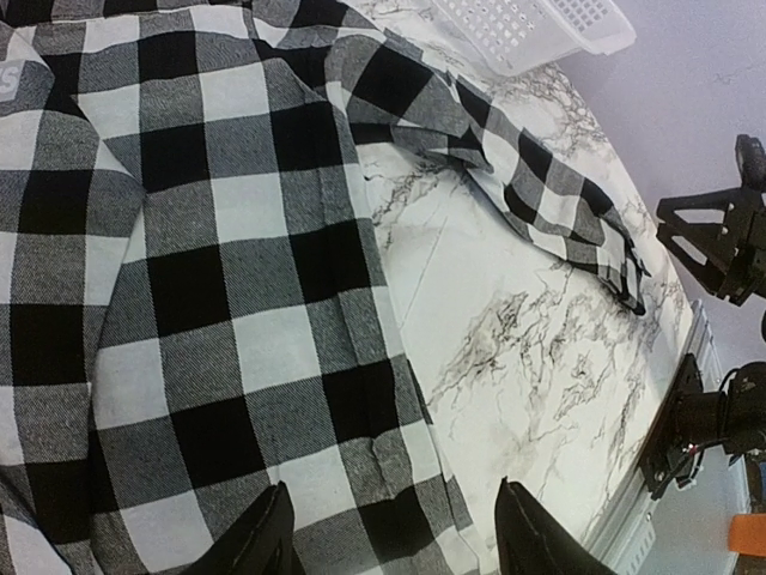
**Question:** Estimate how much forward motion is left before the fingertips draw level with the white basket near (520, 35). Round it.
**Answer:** 31 cm.

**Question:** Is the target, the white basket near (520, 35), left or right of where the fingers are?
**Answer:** Right.

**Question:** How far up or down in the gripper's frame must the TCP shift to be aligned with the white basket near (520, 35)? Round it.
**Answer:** 17 cm up.

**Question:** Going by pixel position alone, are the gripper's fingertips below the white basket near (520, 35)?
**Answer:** Yes.

